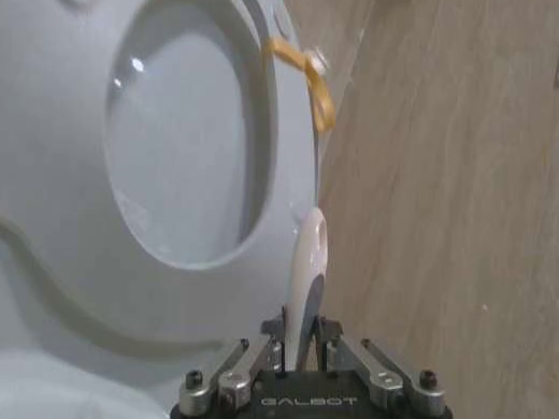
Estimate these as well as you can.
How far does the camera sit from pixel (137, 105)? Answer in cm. 40.6
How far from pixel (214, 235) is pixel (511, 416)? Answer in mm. 460
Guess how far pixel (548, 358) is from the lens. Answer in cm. 47.4
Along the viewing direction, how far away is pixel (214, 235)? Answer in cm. 44.8
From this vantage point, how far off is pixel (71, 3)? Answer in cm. 29.5
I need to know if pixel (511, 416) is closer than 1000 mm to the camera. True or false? True.
